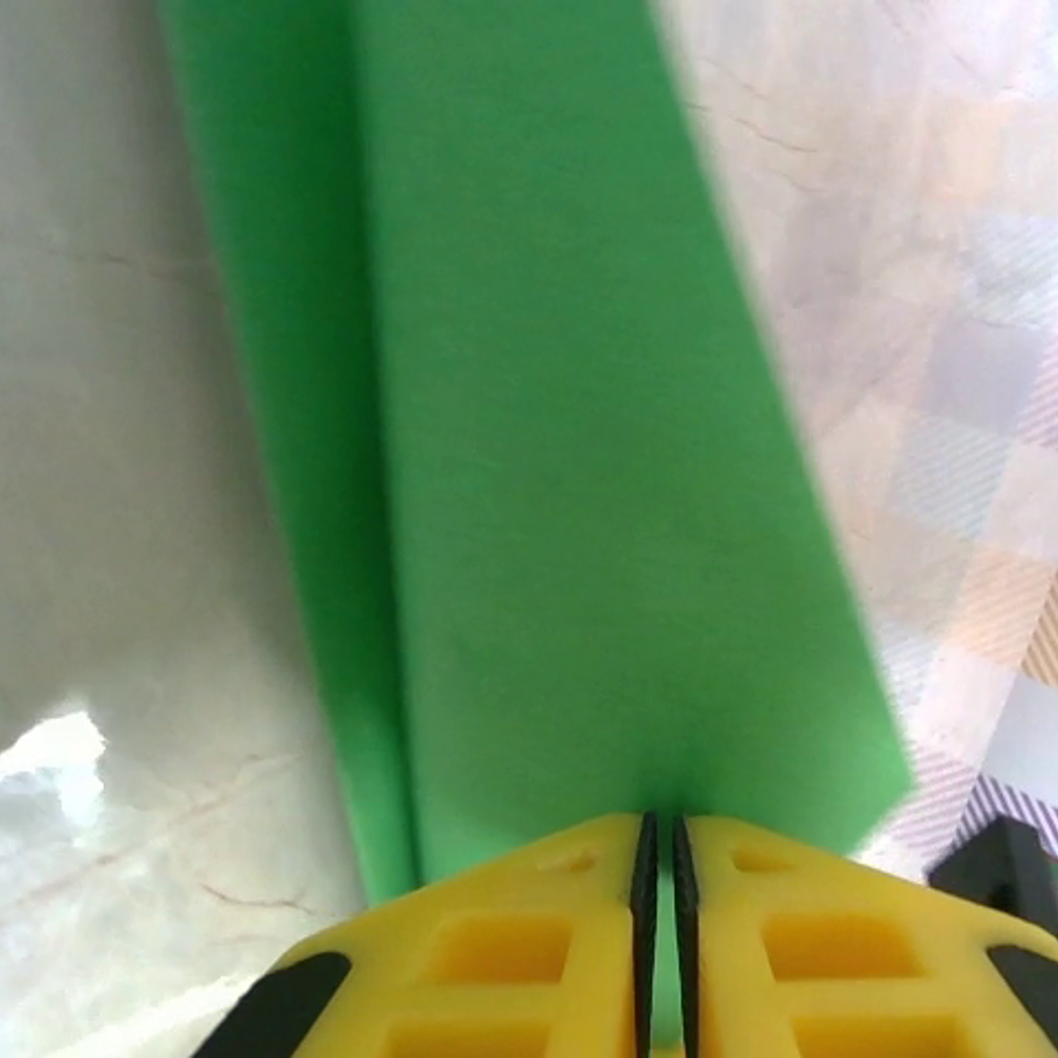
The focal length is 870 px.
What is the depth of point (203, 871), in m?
0.10
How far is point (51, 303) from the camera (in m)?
0.07
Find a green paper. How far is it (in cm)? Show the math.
Position in the image: (633, 638)
Edge pixels: (386, 442), (785, 411)
Size in the image = √((785 - 386)² + (442 - 411)²) = 400 px
Physical size ≈ 3.8 cm
Distance = focal length × physical size / size in the image = 870 × 3.8 / 400 = 8.3 cm
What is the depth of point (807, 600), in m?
0.08
